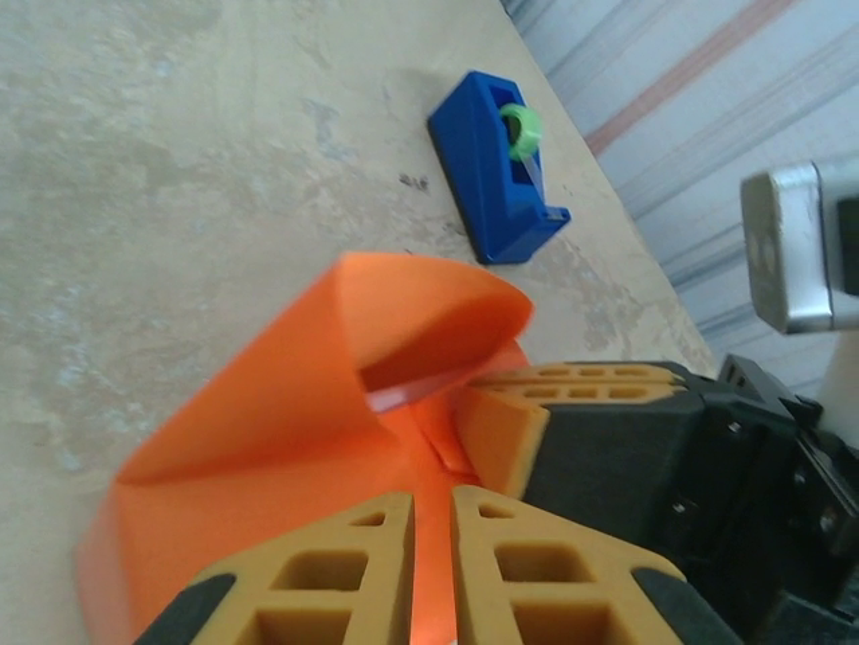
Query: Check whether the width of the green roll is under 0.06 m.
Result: yes
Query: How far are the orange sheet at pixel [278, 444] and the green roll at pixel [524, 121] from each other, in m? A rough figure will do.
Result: 0.38 m
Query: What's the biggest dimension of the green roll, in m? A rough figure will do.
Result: 0.04 m
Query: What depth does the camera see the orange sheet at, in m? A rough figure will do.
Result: 0.11 m
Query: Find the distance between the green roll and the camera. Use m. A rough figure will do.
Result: 0.43 m
